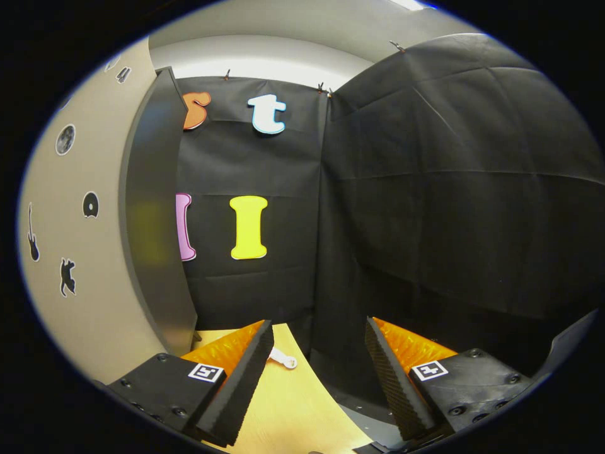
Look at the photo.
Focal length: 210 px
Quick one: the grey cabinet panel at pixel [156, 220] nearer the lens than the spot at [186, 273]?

Yes

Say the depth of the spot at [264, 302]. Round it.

Seen from the camera, the spot at [264, 302] lies at a depth of 88 cm.

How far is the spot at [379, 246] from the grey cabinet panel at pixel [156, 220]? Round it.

The spot at [379, 246] and the grey cabinet panel at pixel [156, 220] sit about 66 cm from each other.

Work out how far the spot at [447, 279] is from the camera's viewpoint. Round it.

The distance between the lens and the spot at [447, 279] is 40 cm.

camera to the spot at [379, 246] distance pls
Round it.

The range from the camera to the spot at [379, 246] is 64 cm.

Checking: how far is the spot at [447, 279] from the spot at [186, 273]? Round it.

From the spot at [447, 279] to the spot at [186, 273] it is 90 cm.

